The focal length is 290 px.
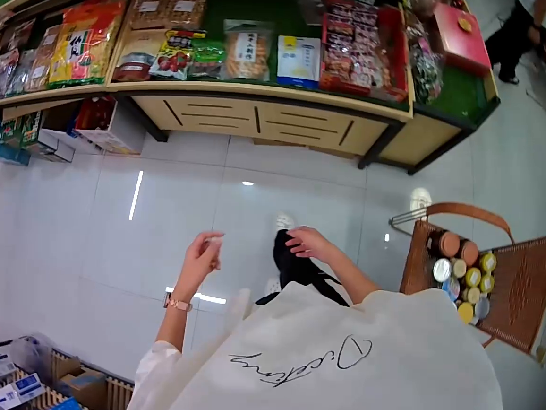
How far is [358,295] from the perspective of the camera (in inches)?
19.88

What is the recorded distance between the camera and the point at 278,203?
1.509m

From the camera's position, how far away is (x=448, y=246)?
0.975m

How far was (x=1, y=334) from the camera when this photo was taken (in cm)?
123.2

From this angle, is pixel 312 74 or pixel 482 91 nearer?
pixel 312 74

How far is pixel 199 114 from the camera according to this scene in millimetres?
1267

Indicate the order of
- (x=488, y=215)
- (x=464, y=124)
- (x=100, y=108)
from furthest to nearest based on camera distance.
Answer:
(x=100, y=108) → (x=464, y=124) → (x=488, y=215)

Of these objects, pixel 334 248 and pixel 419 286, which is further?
pixel 419 286

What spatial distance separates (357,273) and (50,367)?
1.849 metres

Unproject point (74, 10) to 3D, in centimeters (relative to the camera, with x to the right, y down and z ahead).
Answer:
(-89.8, -99.1, 92.5)

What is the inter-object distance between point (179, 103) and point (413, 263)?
47.74 inches

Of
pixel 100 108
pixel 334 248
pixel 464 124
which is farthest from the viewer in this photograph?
pixel 100 108

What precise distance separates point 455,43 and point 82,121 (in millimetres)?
1933

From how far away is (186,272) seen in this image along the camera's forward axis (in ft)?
1.673

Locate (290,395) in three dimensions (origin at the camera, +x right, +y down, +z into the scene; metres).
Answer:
(0.024, 0.181, 0.235)

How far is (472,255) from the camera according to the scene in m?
0.943

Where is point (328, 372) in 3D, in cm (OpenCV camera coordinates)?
(6.4, 17.0, 26.0)

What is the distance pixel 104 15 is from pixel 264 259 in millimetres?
1455

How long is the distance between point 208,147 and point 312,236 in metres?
1.124

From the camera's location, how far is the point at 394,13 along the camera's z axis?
88.9cm

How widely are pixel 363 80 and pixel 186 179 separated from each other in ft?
3.410

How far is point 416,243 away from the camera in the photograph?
1.082 m
